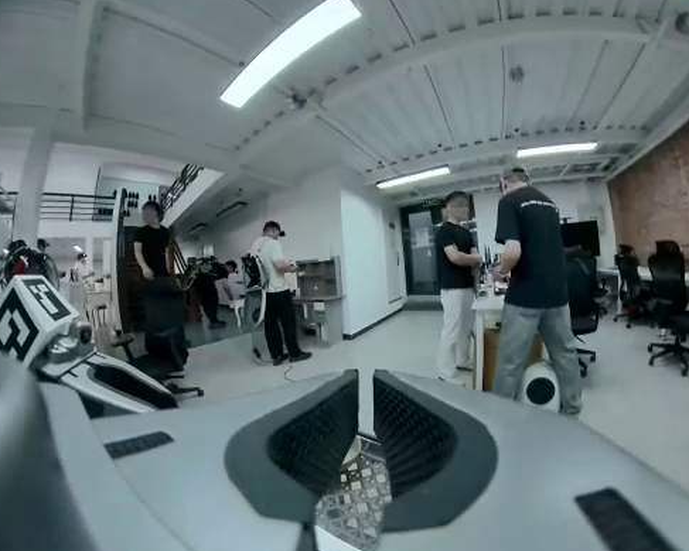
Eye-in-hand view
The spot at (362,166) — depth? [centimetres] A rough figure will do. Around 362 centimetres.
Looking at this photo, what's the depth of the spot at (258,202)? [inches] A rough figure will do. 185 inches, roughly.
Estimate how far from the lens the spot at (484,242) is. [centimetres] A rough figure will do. Roughly 414 centimetres from the viewpoint.
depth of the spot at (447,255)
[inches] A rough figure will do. Roughly 65 inches.
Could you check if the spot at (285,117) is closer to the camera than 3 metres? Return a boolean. true
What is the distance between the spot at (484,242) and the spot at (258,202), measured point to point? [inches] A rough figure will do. Best guess: 207 inches.
